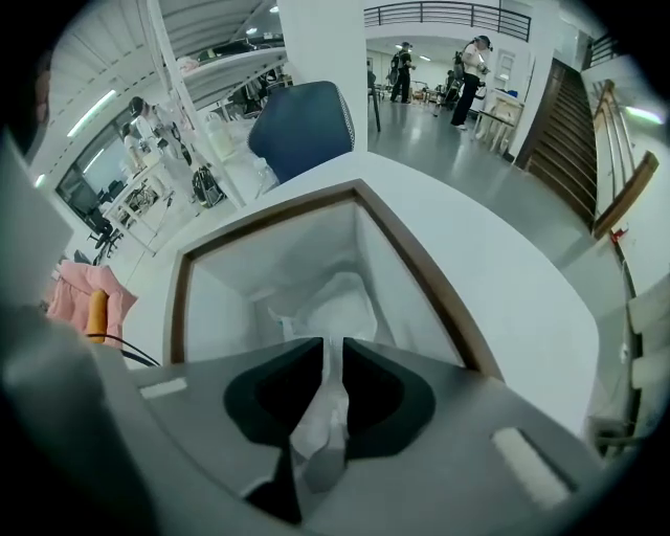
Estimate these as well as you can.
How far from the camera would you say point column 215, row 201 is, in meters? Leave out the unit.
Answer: 1.495
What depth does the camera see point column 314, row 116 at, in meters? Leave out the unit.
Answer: 0.416
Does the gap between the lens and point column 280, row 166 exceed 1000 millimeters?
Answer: Nope.
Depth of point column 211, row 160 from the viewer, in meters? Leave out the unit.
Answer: 0.520
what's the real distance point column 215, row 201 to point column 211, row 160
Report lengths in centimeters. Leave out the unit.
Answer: 130.3
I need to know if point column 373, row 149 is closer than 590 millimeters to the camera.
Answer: Nope.
